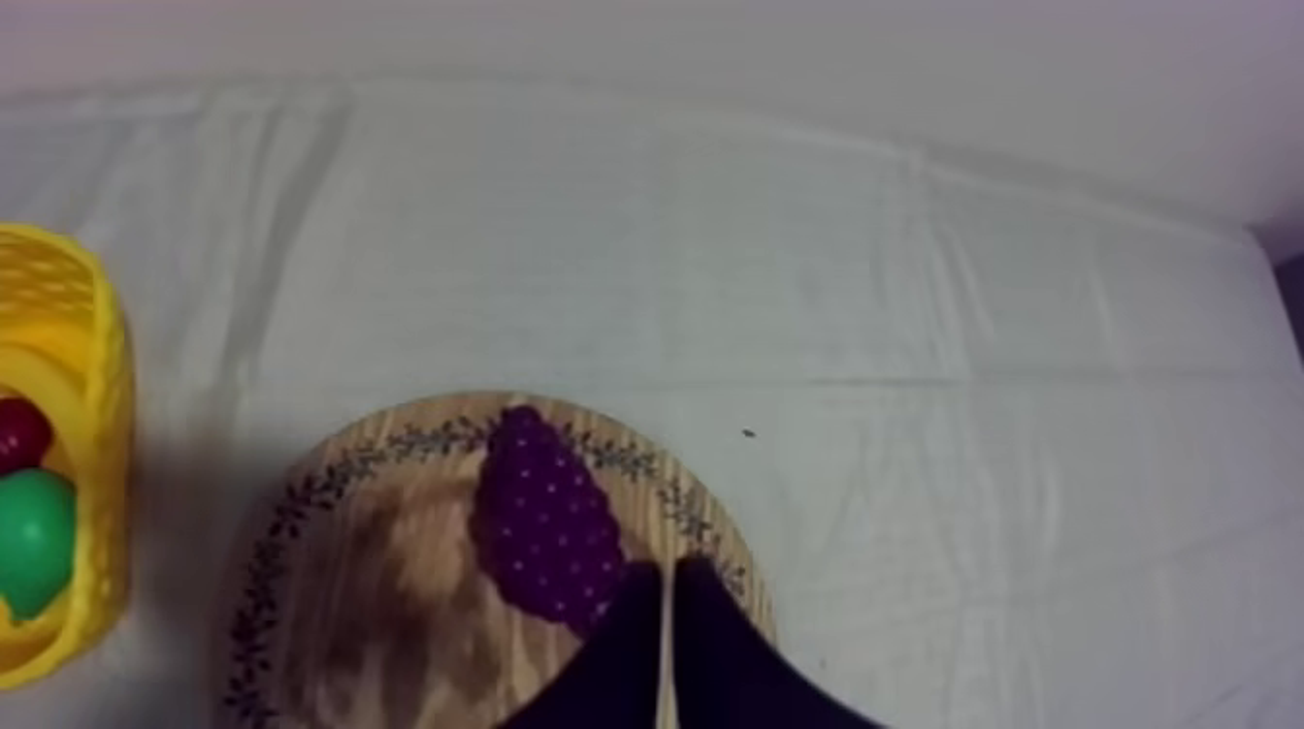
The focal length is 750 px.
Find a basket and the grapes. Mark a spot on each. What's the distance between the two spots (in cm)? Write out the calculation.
Basket: pixel (99, 371), depth ≈ 29.2 cm
Grapes: pixel (546, 514), depth ≈ 42.9 cm
Offset across the image ≈ 22.2 cm
Depth offset = 42.9 - 29.2 = 13.7 cm
Distance = √(offset across the image² + depth offset²) = √(22.2² + 13.7²) = 26.1 cm
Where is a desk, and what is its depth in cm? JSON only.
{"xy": [934, 291], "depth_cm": 59.3}
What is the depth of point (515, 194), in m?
0.527
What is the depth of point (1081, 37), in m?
0.509
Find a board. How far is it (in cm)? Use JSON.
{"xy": [369, 602], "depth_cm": 40.5}
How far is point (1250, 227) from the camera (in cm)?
83.4
